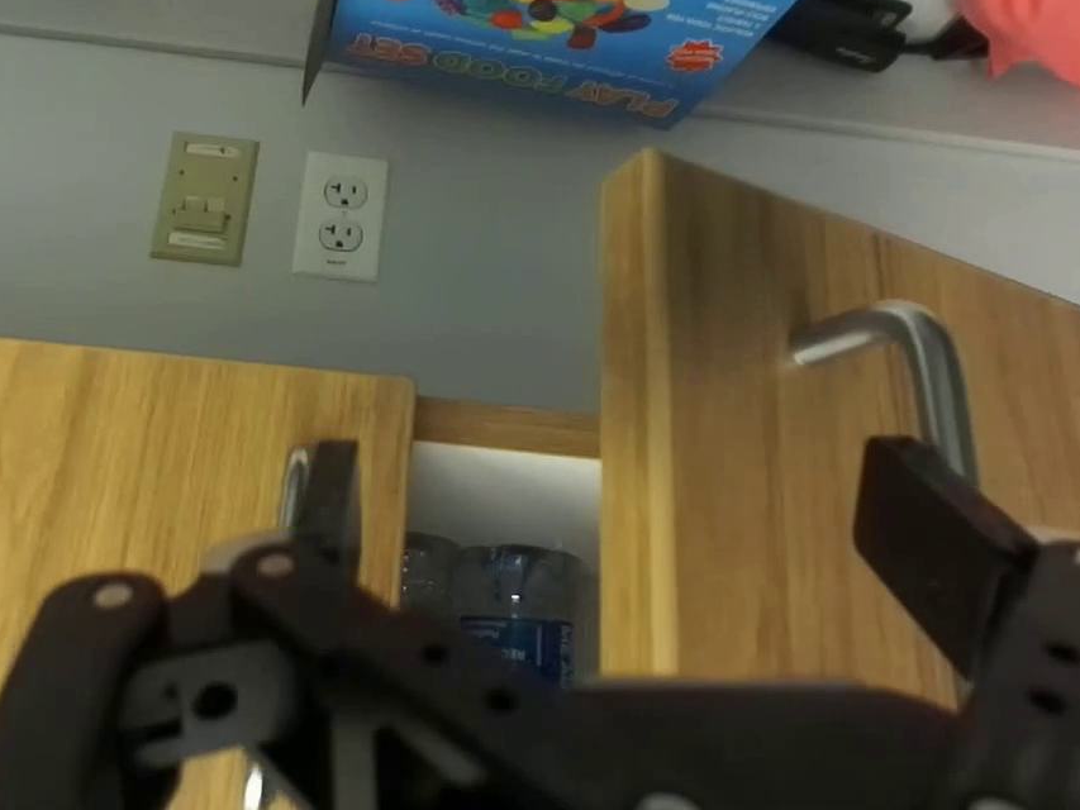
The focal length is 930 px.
the wall outlet near (338, 219)_width - 6.7 centimetres.
the wall outlet near (338, 219) → the box near (591, 4) length - 26.1 centimetres.
viewer distance to the wall outlet near (338, 219) - 75.2 centimetres.
